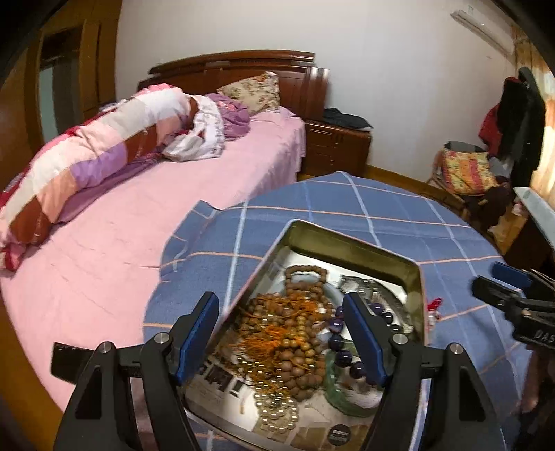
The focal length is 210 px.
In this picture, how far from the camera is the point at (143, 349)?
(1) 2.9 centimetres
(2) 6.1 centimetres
(2) 6.1 centimetres

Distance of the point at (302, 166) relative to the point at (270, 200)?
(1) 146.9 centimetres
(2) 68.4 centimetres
(1) 146.9 centimetres

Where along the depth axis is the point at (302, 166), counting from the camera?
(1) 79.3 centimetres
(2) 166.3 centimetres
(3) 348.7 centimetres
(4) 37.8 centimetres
(2) 166.3 centimetres

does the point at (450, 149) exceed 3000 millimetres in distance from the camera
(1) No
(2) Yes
(1) No

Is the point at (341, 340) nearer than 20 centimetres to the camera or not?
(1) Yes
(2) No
(1) Yes

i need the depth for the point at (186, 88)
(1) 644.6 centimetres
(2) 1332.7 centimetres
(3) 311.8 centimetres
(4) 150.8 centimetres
(4) 150.8 centimetres

